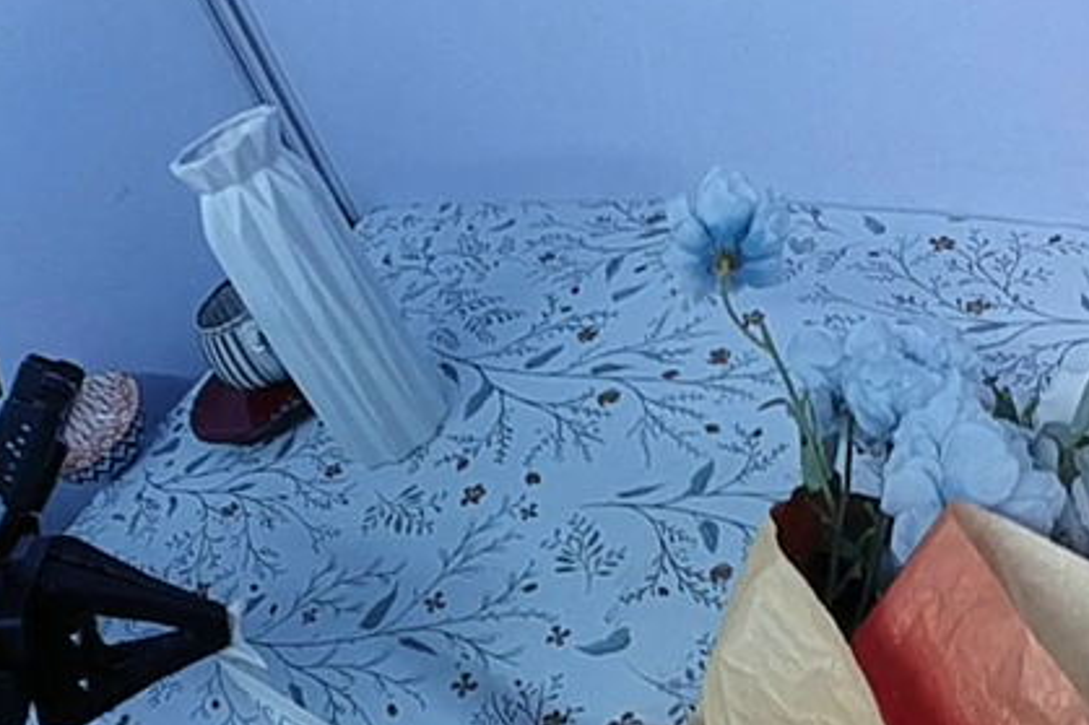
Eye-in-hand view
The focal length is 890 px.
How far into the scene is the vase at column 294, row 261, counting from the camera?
47.4 centimetres.

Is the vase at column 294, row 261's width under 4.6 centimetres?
No.

